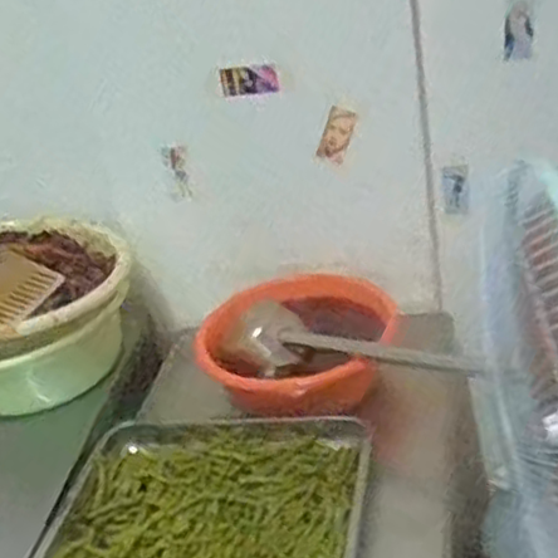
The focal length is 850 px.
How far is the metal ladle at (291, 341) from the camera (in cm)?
120.8
